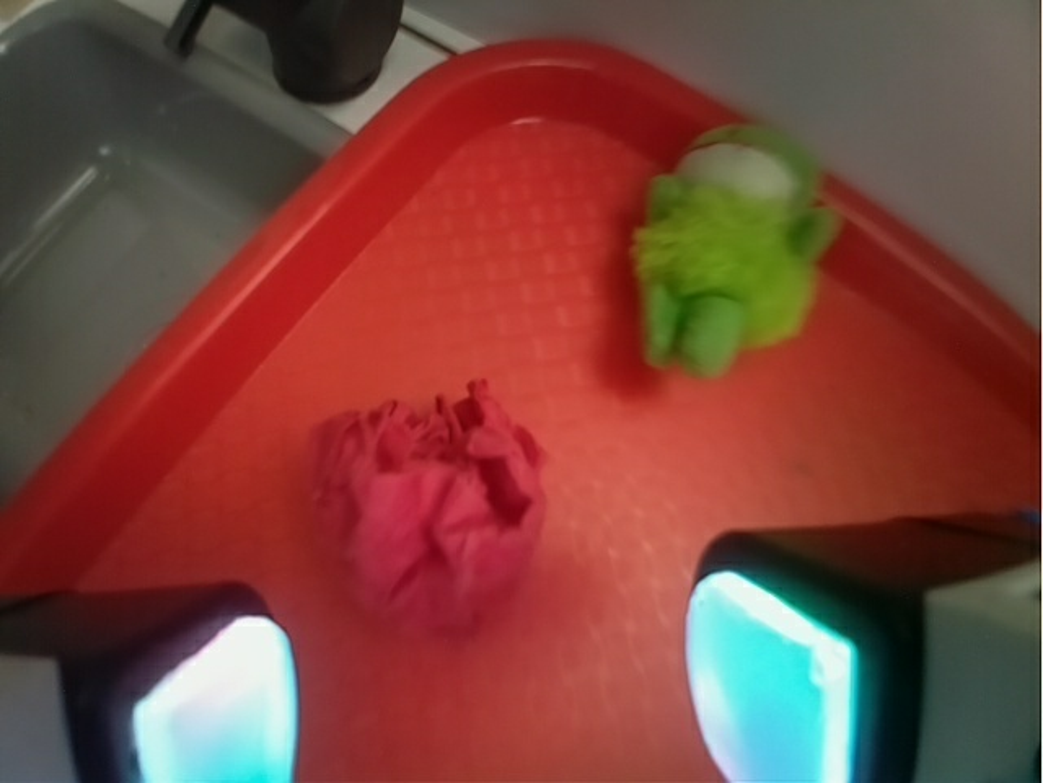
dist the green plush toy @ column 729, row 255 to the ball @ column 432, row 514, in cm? 8.6 centimeters
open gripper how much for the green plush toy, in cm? 4.2 centimeters
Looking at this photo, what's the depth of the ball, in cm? 8.7 centimeters
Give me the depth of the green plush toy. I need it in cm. 11.8 centimeters
